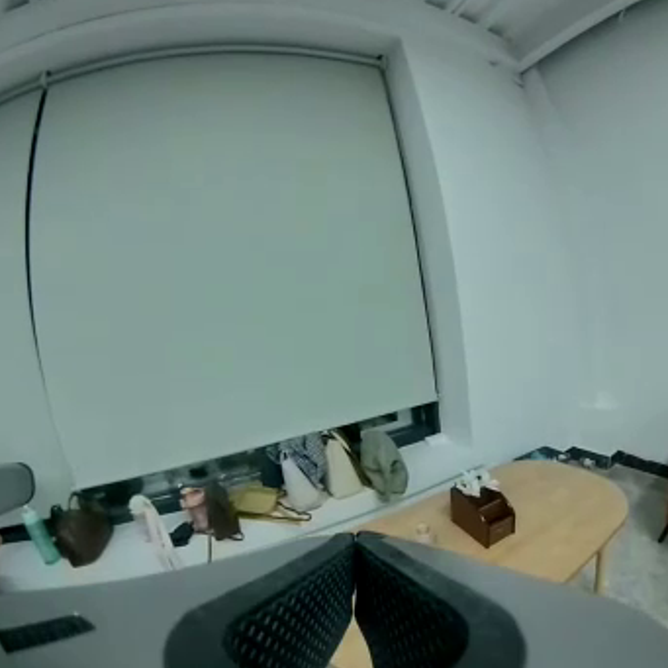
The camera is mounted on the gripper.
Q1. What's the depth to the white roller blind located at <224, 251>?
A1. 1.068 m

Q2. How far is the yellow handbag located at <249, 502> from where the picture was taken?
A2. 1.117 m

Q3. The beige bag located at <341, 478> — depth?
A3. 1.140 m

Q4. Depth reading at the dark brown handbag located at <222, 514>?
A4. 0.955 m

